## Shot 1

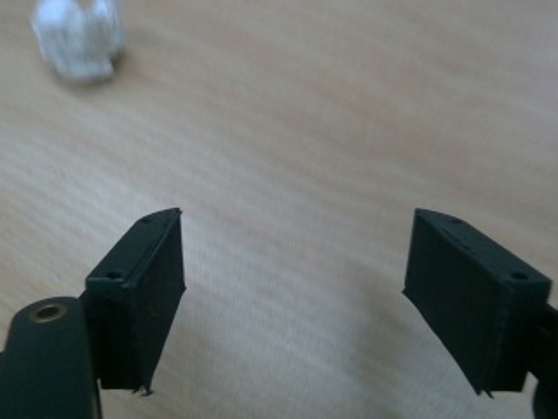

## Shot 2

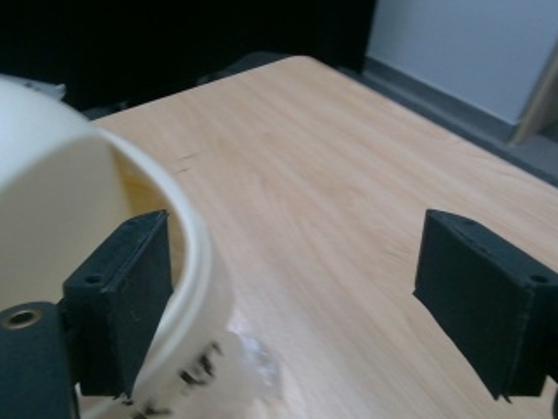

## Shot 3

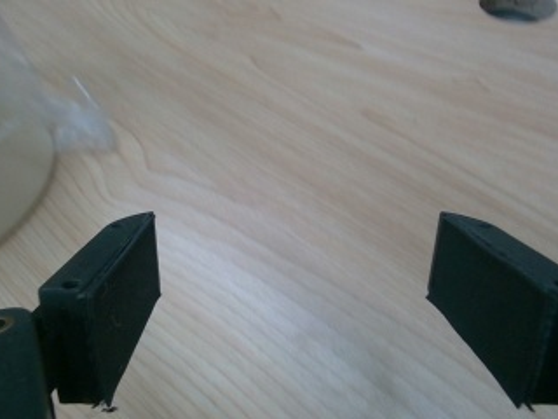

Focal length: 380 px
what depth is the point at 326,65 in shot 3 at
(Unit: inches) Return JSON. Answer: {"estimate_in": 9.9}
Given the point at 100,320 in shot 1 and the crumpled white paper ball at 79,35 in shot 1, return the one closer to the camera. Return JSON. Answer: {"estimate": "point at 100,320 in shot 1"}
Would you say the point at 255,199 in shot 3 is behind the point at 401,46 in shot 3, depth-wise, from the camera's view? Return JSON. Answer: {"estimate": false}
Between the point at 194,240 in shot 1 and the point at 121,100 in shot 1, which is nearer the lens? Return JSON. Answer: {"estimate": "point at 194,240 in shot 1"}
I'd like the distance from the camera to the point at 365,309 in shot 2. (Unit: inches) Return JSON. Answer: {"estimate_in": 11.7}
